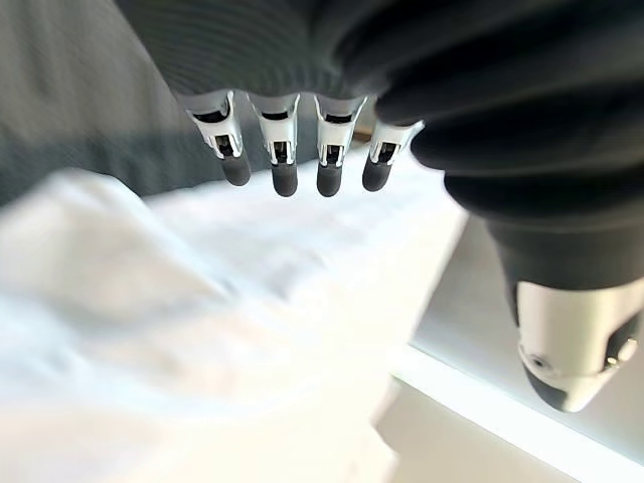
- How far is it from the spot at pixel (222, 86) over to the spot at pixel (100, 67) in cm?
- It's about 70.2 cm.
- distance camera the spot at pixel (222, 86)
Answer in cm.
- Somewhere near 8.1 cm.
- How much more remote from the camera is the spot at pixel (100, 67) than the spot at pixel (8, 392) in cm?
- Approximately 42.6 cm.
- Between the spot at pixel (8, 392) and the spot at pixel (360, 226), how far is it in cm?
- They're about 35.8 cm apart.
